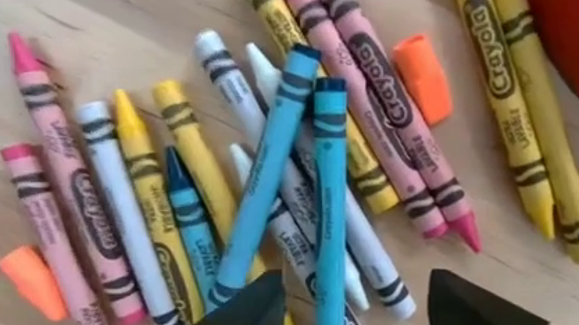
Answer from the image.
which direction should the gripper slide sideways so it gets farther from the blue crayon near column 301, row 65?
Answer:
Right.
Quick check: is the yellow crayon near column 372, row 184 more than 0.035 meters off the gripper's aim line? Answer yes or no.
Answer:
No.
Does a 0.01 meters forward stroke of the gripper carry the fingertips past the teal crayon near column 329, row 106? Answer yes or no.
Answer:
No.
